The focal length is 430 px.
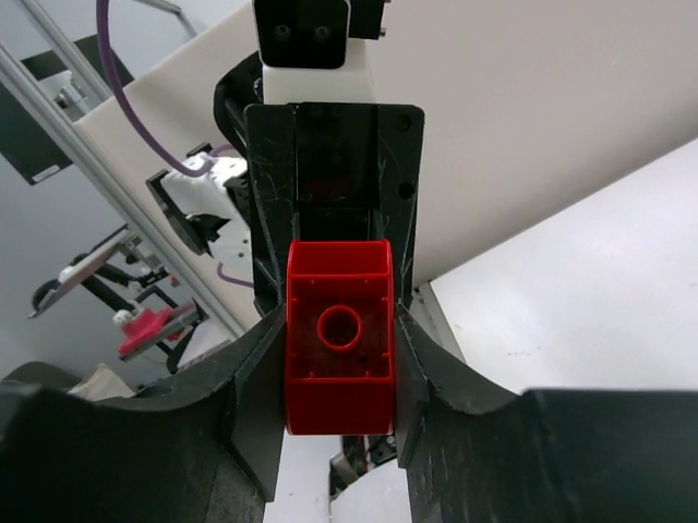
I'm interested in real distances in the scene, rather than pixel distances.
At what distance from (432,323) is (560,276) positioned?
20.5cm

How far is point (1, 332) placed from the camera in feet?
7.476

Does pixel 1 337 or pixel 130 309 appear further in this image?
pixel 1 337

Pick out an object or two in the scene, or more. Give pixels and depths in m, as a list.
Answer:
- red lego (339, 336): 0.127 m

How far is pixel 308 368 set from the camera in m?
0.121

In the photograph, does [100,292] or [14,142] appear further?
[100,292]

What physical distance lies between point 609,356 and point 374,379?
1.464ft

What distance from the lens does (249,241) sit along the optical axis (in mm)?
539

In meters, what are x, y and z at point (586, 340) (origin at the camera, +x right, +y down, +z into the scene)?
(0.266, 0.096, 0.497)

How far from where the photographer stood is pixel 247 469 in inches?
3.38

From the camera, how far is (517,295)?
0.629m

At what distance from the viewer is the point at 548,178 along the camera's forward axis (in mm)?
774

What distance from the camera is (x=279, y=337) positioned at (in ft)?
0.387

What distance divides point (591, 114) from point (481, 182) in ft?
0.713

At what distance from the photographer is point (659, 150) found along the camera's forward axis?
2.507 ft

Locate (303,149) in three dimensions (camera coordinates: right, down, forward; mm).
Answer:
(-27, -53, 208)

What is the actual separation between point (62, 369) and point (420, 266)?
2.472 meters

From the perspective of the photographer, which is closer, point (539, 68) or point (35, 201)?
point (539, 68)
